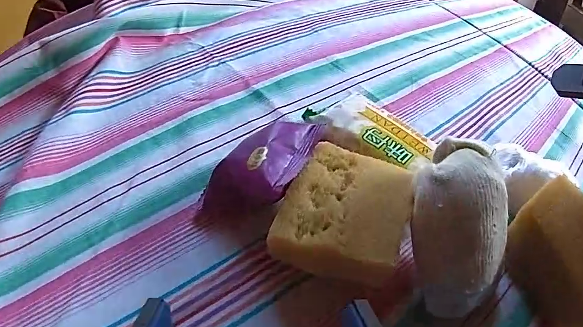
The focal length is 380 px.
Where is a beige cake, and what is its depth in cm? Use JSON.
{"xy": [344, 213], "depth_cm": 16.6}
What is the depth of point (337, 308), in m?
0.171
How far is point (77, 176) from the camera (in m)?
0.214
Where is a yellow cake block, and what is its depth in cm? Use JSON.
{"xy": [568, 260], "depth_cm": 13.3}
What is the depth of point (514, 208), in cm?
18.9
